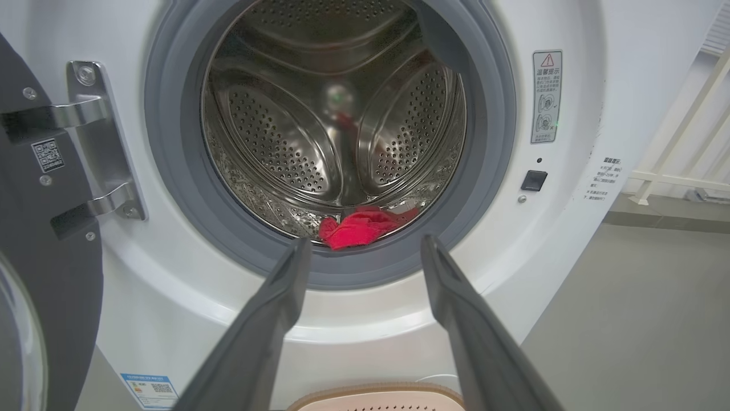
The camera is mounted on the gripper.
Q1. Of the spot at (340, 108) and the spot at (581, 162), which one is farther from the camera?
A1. The spot at (340, 108), I'd say.

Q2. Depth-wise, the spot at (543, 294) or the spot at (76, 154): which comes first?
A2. I'd say the spot at (76, 154).

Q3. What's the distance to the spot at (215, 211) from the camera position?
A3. Looks like 287 millimetres.

